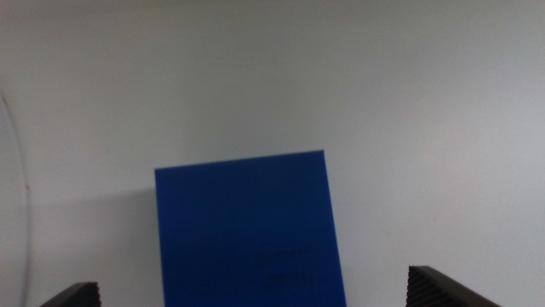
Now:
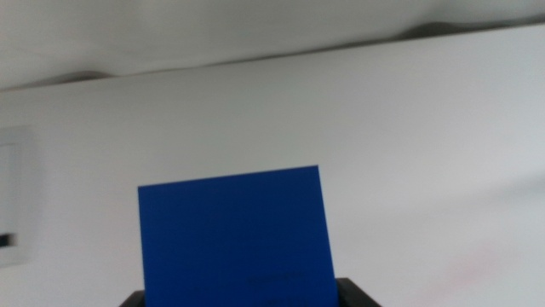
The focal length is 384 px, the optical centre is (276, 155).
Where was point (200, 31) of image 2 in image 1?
out of view
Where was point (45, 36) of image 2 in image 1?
out of view
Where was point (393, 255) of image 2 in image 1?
out of view
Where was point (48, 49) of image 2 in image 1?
out of view
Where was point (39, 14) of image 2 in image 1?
out of view
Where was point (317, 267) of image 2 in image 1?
on the gripper
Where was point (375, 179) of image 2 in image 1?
out of view
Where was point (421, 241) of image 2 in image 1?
out of view
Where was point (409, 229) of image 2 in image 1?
out of view
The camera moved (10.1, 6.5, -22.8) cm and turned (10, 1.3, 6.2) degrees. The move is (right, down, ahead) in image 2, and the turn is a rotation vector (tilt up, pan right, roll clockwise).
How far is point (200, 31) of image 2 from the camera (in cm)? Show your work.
In image 1: out of view, so can't triangulate
Estimated depth ≈ 32.5 cm
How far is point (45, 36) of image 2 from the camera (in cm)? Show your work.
In image 1: out of view, so can't triangulate
Estimated depth ≈ 28.9 cm
